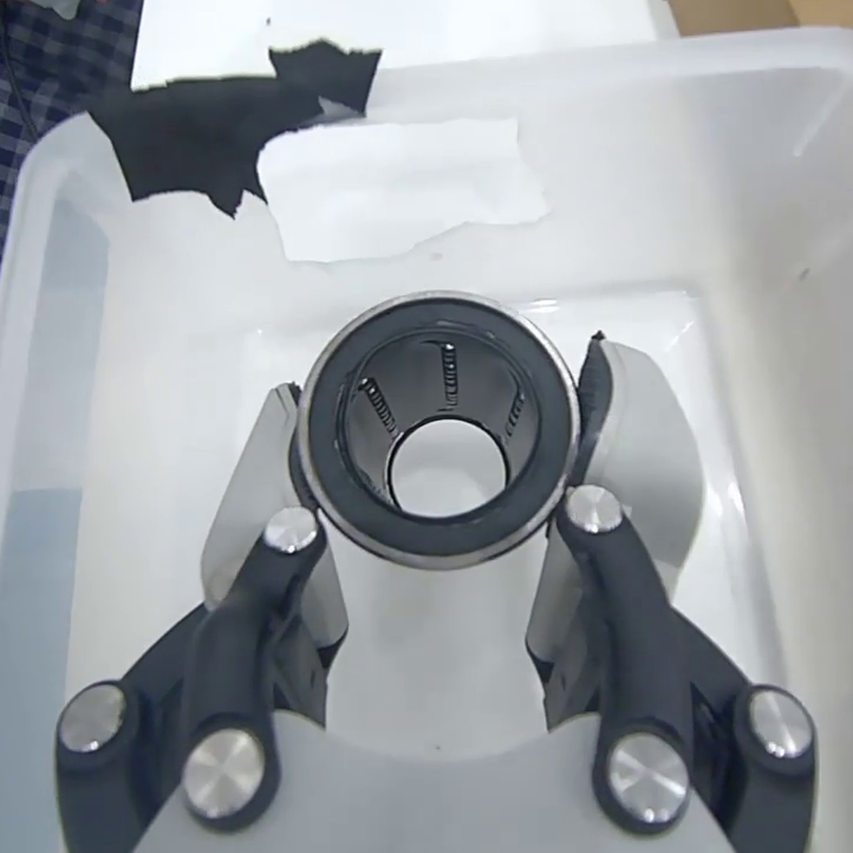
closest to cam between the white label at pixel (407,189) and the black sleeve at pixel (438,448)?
Comparing how far the white label at pixel (407,189) and the black sleeve at pixel (438,448) are from the camera, the nearer is the white label.
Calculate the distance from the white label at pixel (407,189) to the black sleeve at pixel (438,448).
The white label at pixel (407,189) and the black sleeve at pixel (438,448) sit about 8.8 centimetres from each other.
